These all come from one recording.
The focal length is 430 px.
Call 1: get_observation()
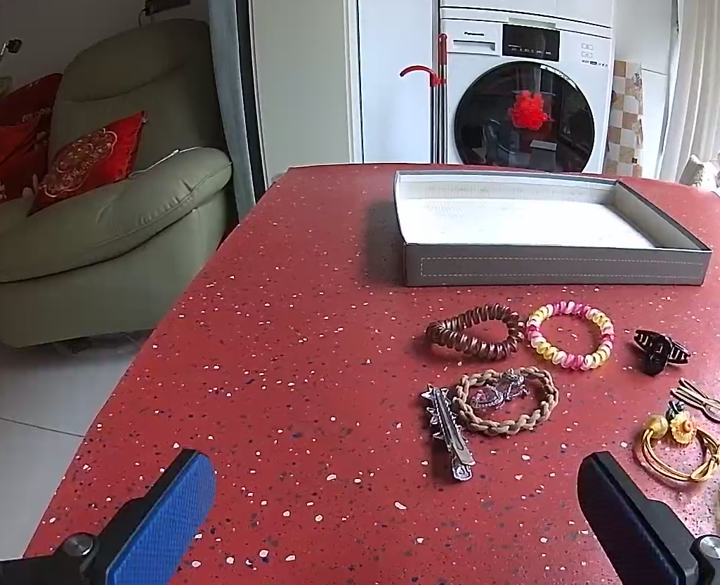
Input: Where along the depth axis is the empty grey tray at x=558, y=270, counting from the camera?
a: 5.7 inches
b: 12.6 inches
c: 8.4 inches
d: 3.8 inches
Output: b
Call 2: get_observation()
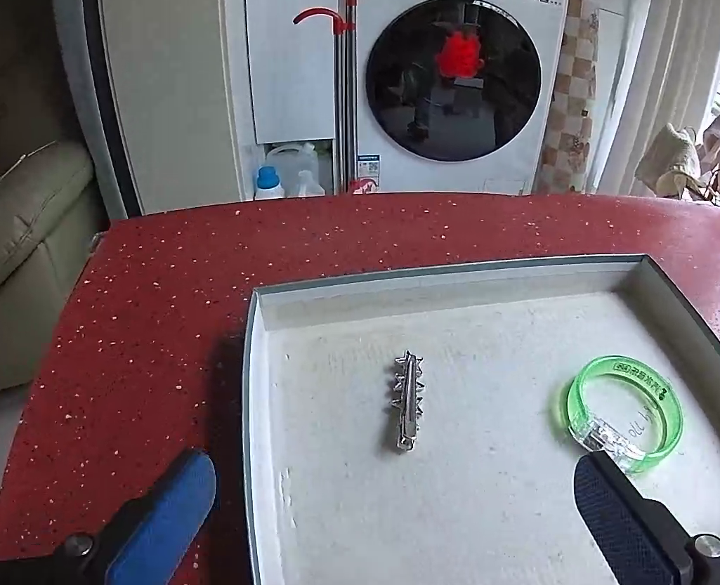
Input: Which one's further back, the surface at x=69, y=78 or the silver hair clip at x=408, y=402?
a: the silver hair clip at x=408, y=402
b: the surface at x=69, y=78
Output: b
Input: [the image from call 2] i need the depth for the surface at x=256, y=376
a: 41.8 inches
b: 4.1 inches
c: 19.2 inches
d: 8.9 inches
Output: d
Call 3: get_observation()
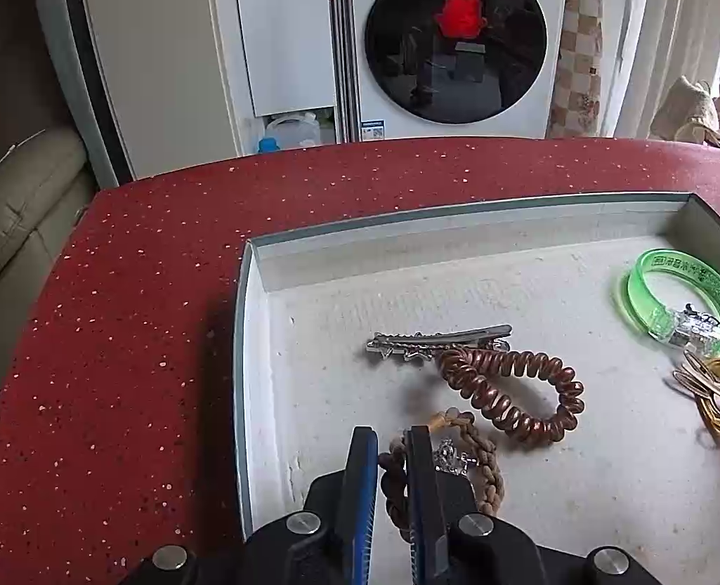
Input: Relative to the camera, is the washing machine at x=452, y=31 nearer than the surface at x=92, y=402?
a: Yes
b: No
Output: b
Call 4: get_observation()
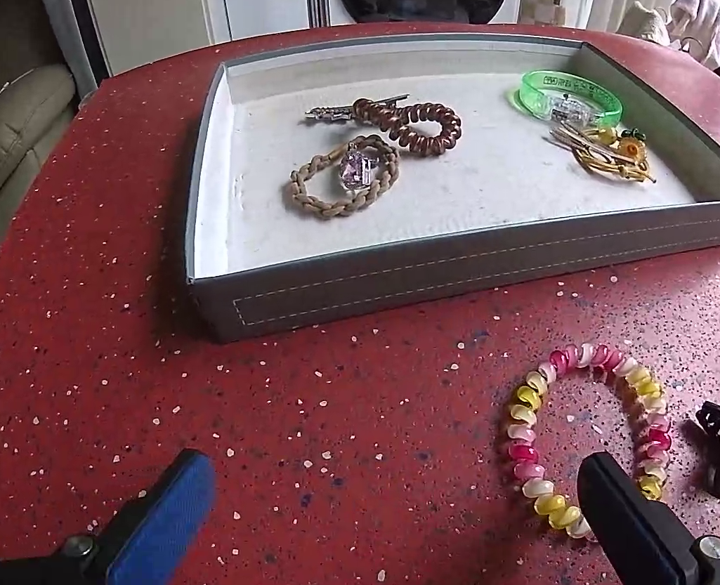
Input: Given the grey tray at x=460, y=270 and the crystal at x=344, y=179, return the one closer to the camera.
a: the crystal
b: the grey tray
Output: b
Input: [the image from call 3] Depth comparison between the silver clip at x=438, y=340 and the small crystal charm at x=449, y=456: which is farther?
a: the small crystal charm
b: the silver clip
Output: b
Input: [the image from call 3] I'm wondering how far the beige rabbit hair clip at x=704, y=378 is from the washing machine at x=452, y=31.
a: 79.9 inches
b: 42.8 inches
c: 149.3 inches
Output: b
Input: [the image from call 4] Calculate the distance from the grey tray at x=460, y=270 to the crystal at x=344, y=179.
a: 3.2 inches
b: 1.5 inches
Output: a
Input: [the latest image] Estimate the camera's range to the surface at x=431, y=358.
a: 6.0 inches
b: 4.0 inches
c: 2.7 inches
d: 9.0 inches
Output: a
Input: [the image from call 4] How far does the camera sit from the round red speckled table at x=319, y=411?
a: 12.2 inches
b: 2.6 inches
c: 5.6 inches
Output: c
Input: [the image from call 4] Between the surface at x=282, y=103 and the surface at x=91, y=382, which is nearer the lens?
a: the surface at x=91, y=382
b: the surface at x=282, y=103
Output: a
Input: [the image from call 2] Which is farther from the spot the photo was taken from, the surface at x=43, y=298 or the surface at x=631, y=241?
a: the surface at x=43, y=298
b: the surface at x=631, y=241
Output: a
